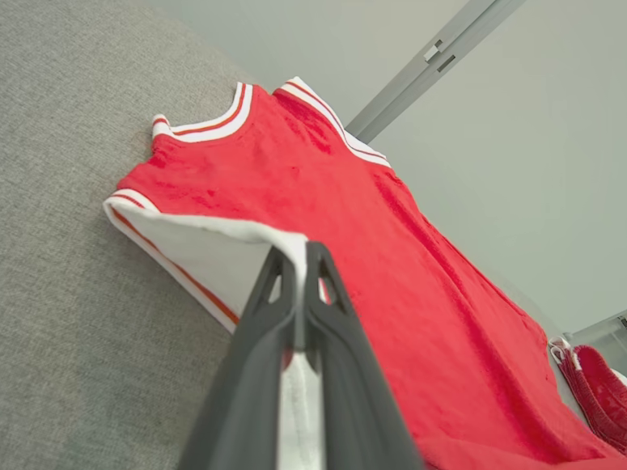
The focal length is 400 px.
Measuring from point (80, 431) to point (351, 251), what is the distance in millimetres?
197

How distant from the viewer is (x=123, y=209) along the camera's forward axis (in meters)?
0.147

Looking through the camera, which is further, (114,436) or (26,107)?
(26,107)

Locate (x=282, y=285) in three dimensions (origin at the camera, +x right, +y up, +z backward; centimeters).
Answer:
(-0.7, -1.1, -8.8)

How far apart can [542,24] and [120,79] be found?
2.250 ft

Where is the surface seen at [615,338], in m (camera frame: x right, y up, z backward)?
(2.430, -0.836, -3.291)

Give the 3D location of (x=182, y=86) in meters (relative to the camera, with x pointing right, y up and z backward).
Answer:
(-0.090, 0.102, -0.263)

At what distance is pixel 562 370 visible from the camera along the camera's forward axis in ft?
1.544

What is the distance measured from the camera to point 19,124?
15.8 cm

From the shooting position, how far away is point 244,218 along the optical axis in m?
0.215

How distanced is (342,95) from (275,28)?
160 mm

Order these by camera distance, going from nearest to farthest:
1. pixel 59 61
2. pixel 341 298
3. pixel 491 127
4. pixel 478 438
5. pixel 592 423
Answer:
pixel 341 298, pixel 59 61, pixel 478 438, pixel 592 423, pixel 491 127

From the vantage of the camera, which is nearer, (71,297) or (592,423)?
(71,297)

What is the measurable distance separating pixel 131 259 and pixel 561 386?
47.7cm

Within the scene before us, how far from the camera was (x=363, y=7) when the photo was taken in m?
0.610

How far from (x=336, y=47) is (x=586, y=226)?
70.5 cm

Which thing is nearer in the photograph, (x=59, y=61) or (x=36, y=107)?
(x=36, y=107)

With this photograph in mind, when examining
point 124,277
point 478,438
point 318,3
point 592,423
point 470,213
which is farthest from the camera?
point 470,213

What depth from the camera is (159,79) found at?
24.9 centimetres

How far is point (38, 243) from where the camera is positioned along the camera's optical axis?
5.43 inches

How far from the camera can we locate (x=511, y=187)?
855mm

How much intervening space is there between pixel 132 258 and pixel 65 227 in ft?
0.093

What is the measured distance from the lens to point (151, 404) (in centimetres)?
13.8
